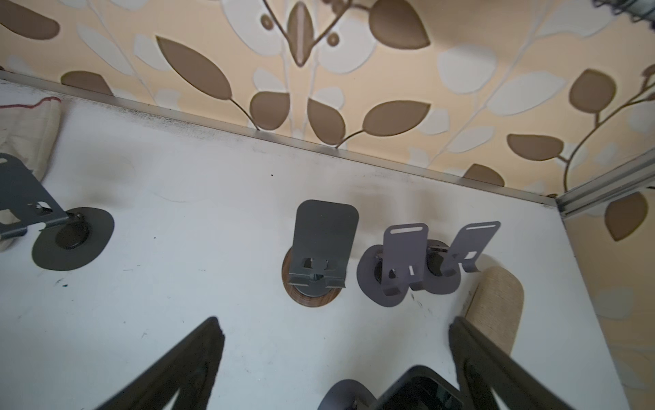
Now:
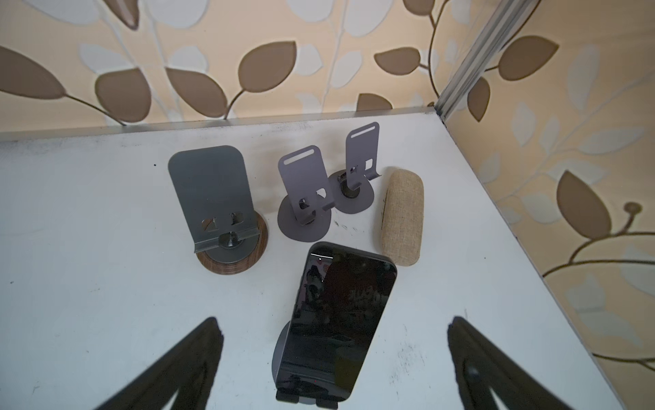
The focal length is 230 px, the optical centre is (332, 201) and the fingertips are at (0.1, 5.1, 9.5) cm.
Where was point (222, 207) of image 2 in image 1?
[324, 253]
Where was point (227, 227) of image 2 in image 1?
[319, 270]
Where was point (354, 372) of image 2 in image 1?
out of view
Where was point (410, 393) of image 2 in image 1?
out of view
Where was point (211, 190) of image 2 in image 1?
[321, 238]
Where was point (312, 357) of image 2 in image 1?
out of view
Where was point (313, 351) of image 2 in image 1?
out of view
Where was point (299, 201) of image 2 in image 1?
[389, 270]
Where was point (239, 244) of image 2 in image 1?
[321, 284]
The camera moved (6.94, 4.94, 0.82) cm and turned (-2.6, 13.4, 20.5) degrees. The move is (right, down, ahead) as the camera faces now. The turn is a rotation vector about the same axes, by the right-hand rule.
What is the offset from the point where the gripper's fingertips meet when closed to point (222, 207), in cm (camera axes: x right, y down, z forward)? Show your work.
In image 1: (324, 253)
Lens distortion: small
Without the rotation = (324, 253) rotated by (2.6, -13.4, -20.5) degrees = (288, 253)
Parallax in x = 288 - 222 = 66 px
Pixels from centre = 288 - 332 = -44 px
Depth = (focal length * move right - pixels from centre * move ahead) / parallax = (230 * 6.94 - (-44) * 0.82) / 66 = (1596.2 - (-36.08)) / 66 = 1632.28 / 66 = 24.7 cm
Right of the camera = (x - centre x) * depth / focal length = (222 - 332) * 24.7 / 230 = -11.8 cm
Down from the camera = (y - centre y) * depth / focal length = (207 - 201) * 24.7 / 230 = 0.6 cm
From the fingertips = (right, down, depth) - fingertips = (-11.8, 0.6, 24.7) - (0.1, 5.1, 9.5) = (-11.9, -4.5, 15.2) cm
If I closed now, would that point be between the fingertips? no
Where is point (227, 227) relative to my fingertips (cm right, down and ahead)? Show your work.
In image 1: (319, 270)
Lens distortion: small
Without the rotation = (319, 270) rotated by (2.6, -13.4, -20.5) degrees = (289, 271)
Parallax in x = 289 - 227 = 62 px
Pixels from centre = 289 - 332 = -43 px
Depth = (focal length * move right - pixels from centre * move ahead) / parallax = (230 * 6.94 - (-43) * 0.82) / 62 = (1596.2 - (-35.26)) / 62 = 1631.46 / 62 = 26.3 cm
Right of the camera ~ -12.1 cm
Down from the camera ~ 2.8 cm
From the fingertips = (right, down, depth) - fingertips = (-12.1, 2.8, 26.3) - (0.1, 5.1, 9.5) = (-12.2, -2.3, 16.8) cm
If I closed now, would that point be between the fingertips? no
